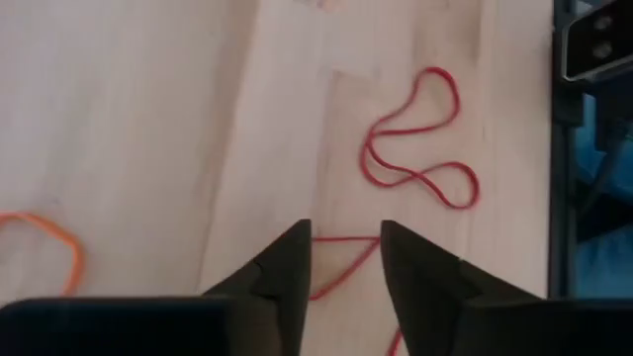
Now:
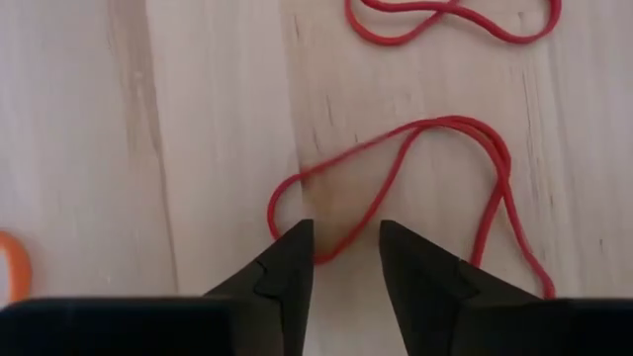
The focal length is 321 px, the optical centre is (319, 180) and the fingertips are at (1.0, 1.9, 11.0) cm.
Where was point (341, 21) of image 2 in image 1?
[356, 163]
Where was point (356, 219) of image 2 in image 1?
[339, 273]
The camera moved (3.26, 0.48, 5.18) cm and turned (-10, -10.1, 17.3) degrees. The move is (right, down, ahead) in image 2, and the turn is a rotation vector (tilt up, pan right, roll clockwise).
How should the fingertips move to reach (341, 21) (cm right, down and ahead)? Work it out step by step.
Match in image 1: (356, 163)
Lens distortion: small
Corrected for the turn = (356, 163) rotated by (10, 10.1, -17.3) degrees = (400, 85)
Shift in y = 85 - 21 = 64 px
Pixels from centre = 85 - 180 = -95 px
Depth = (focal length * move down - pixels from centre * move ahead) / shift = (321 * 0.48 - (-95) * 5.18) / 64 = (154.08 - (-492.1)) / 64 = 646.18 / 64 = 10.1 cm
Right of the camera = (x - centre x) * depth / focal length = (341 - 319) * 10.1 / 321 = 0.7 cm
Down from the camera = (y - centre y) * depth / focal length = (21 - 180) * 10.1 / 321 = -5.0 cm
From the fingertips = (right, down, depth) - fingertips = (0.7, -5.0, 10.1) - (1.0, 1.9, 11.0) = (-0.3, -6.9, -0.9) cm
Between the fingers? no
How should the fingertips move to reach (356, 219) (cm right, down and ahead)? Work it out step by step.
Match in image 1: (339, 273)
Lens distortion: small
Corrected for the turn = (339, 273) rotated by (10, 10.1, -17.3) degrees = (413, 199)
Shift in x = 413 - 356 = 57 px
Pixels from centre = 413 - 319 = 94 px
Depth = (focal length * move right - pixels from centre * move ahead) / shift = (321 * 3.26 - 94 * 5.18) / 57 = (1046.46 - 486.92) / 57 = 559.54 / 57 = 9.8 cm
Right of the camera = (x - centre x) * depth / focal length = (356 - 319) * 9.8 / 321 = 1.1 cm
Down from the camera = (y - centre y) * depth / focal length = (219 - 180) * 9.8 / 321 = 1.2 cm
From the fingertips = (right, down, depth) - fingertips = (1.1, 1.2, 9.8) - (1.0, 1.9, 11.0) = (0.1, -0.7, -1.2) cm
Between the fingers? maybe
